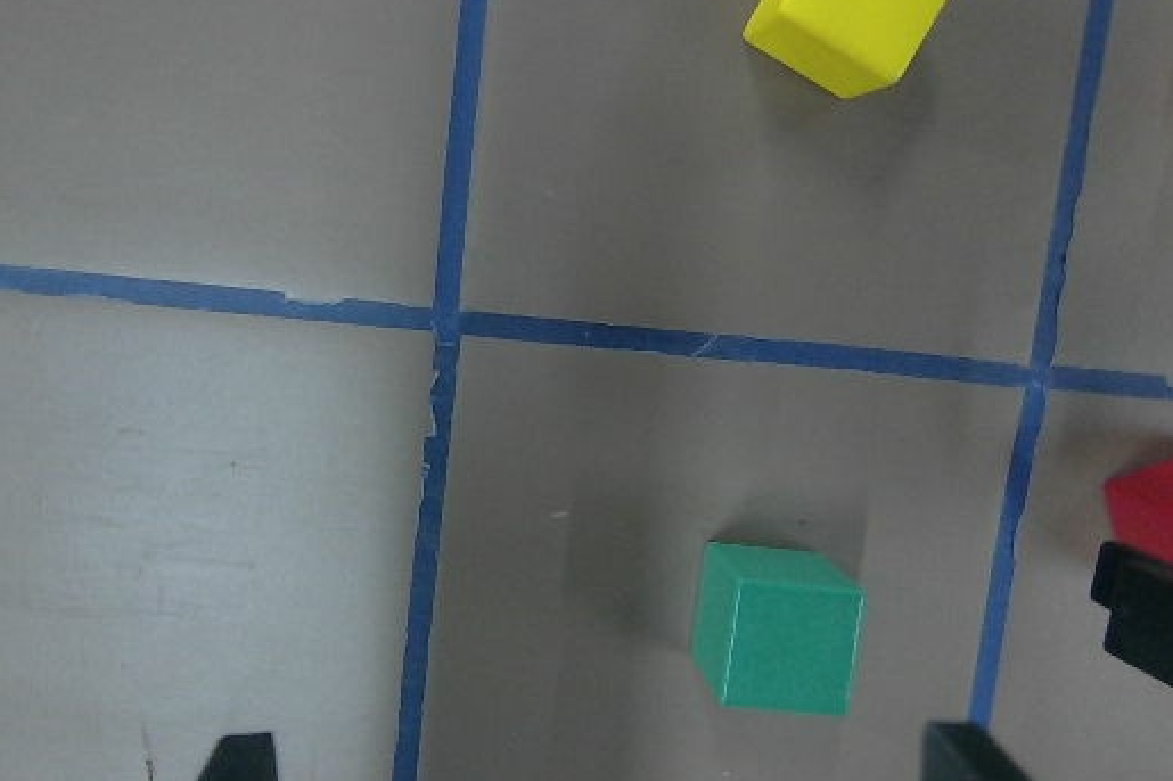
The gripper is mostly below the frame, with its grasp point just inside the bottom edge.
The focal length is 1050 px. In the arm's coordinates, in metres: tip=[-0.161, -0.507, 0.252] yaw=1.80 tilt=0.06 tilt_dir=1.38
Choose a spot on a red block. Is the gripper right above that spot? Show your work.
Red block: pixel (1169, 506)
Going straight down, the gripper lands at: (503, 432)
Gap right in the picture ≈ 0.254 m
Gap up in the picture ≈ -0.026 m
Picture right, in the arm's axes = (cos(yaw), sin(yaw)) = (cos(1.80), sin(1.80)) = (-0.227, 0.974)
Picture up, in the arm's axes = (-sin(yaw), cos(yaw)) = (-0.974, -0.227)
Move = gap right * picture right + gap up * picture up = 0.254 * (-0.227, 0.974) + (-0.026) * (-0.974, -0.227) = (-0.032, 0.253) m
Goal = tip + move = (-0.161, -0.507) + (-0.032, 0.253) = (-0.193, -0.254) m
Length of the move = sqrt((-0.032)^2 + 0.253^2) = 0.255 m
Lined up (within 0.02 m)? 0.255 >= 0.02, so no
